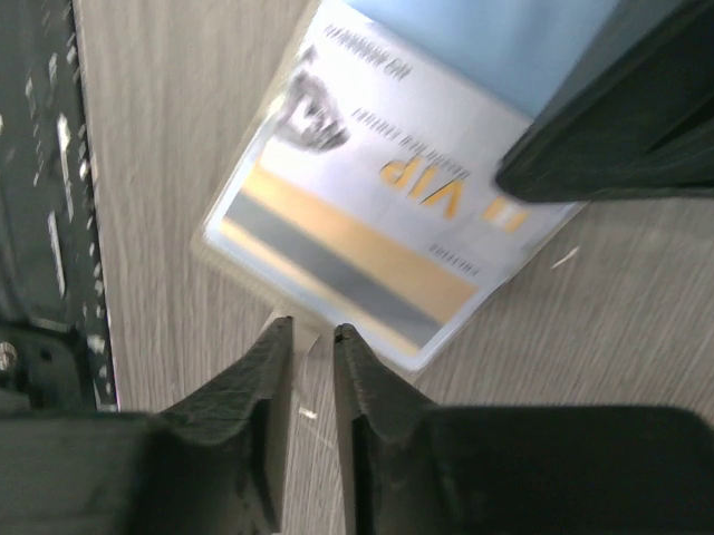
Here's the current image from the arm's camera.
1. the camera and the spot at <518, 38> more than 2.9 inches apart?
Yes.
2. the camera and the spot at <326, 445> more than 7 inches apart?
Yes.
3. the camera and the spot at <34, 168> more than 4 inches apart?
Yes.
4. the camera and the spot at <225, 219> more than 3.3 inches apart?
Yes.
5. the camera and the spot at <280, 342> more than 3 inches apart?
Yes.
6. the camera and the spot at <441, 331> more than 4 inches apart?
Yes.
